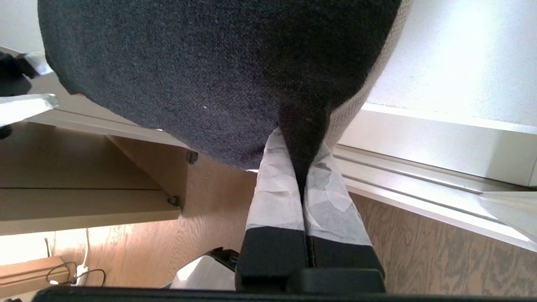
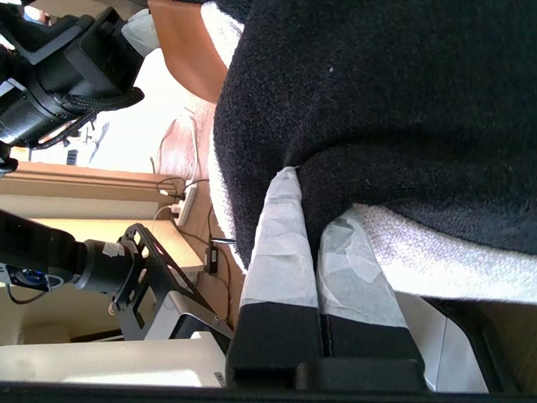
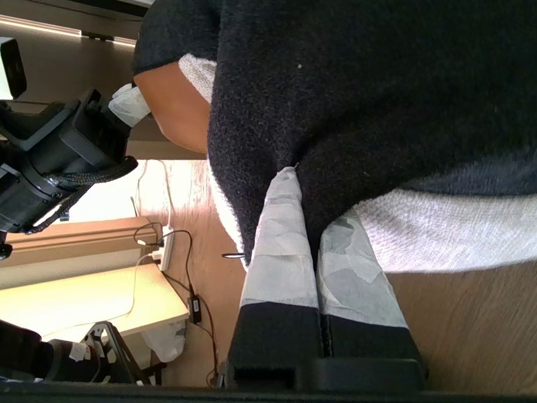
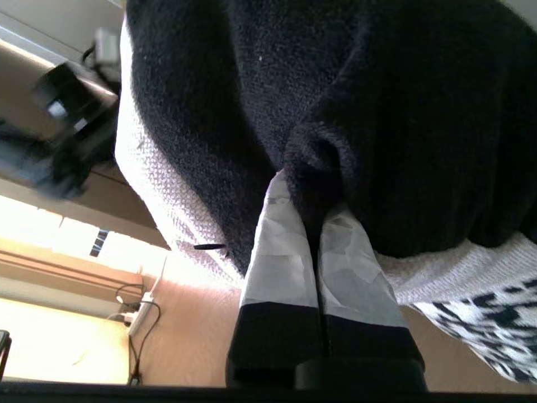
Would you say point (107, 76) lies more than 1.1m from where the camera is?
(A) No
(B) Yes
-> A
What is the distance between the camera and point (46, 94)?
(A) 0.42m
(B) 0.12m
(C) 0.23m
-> A
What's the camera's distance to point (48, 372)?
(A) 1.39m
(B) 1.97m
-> A
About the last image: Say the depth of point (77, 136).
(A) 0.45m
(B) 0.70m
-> A
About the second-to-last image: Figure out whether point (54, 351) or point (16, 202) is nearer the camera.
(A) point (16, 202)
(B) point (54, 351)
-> A
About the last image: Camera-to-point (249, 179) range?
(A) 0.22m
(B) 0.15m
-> B
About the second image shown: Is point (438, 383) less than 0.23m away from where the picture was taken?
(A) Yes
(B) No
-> B
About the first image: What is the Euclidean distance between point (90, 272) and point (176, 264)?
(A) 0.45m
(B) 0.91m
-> B
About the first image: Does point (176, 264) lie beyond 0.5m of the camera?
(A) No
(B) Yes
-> B
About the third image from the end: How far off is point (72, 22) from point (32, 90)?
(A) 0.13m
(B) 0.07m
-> B
